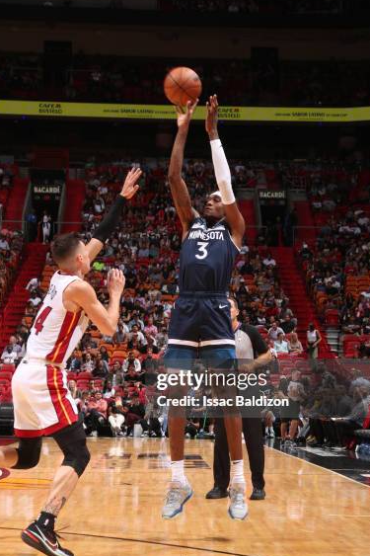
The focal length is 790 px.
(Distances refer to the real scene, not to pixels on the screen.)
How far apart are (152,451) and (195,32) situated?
22.9 meters

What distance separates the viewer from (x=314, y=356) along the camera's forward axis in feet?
63.1

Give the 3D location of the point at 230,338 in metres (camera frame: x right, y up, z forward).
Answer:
(0.32, -0.42, 5.58)

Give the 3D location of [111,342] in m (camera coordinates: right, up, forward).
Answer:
(-1.86, -1.64, 20.22)

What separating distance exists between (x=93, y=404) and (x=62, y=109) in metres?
16.1

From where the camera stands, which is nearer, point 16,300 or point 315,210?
point 16,300

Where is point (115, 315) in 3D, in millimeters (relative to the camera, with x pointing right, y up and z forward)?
(-425, -231, 4876)

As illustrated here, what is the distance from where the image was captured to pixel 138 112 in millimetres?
30170

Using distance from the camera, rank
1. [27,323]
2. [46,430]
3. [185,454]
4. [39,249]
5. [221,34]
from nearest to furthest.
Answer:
[46,430] < [185,454] < [27,323] < [39,249] < [221,34]

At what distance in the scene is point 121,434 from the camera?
16989 mm

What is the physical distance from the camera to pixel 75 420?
4.91 meters

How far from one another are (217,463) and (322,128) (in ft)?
89.0

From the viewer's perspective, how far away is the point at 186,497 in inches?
217

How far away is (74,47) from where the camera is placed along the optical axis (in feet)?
107

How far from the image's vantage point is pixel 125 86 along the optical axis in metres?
31.7

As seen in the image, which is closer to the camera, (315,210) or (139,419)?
(139,419)

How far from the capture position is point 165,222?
27077 mm

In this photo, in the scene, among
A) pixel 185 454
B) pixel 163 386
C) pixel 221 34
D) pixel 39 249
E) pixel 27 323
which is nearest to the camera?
pixel 185 454

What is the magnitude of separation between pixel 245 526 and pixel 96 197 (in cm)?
2341

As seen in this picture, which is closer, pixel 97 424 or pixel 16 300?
pixel 97 424

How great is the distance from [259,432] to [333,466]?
3513 millimetres

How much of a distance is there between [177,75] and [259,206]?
2386cm

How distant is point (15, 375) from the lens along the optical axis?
16.3 ft
